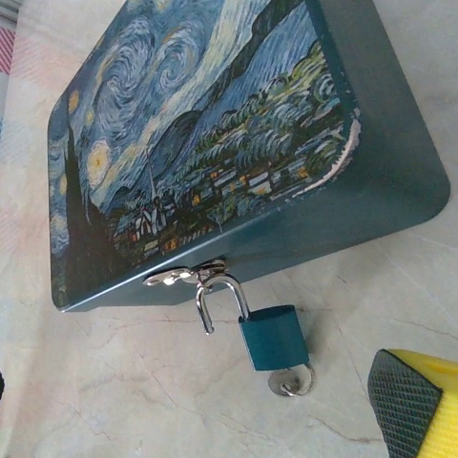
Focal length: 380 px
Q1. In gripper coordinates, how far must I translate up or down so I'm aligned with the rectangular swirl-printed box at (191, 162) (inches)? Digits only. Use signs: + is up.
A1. 1.5

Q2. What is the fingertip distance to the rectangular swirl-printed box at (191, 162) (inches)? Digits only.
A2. 2.6

